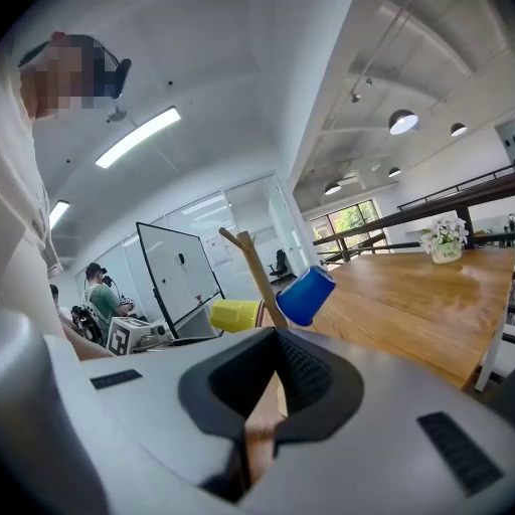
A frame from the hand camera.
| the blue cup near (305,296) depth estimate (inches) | 8.1 |
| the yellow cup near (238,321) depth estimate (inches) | 9.1 |
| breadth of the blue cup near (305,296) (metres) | 0.052 |
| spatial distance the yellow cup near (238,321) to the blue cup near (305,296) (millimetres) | 116 |
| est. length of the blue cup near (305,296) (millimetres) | 84 |
